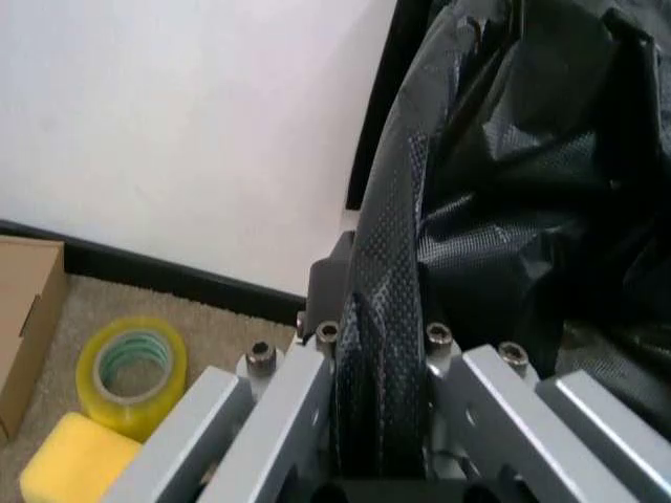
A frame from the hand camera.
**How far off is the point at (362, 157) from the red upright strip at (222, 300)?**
Not in the image

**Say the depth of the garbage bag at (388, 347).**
8.8cm

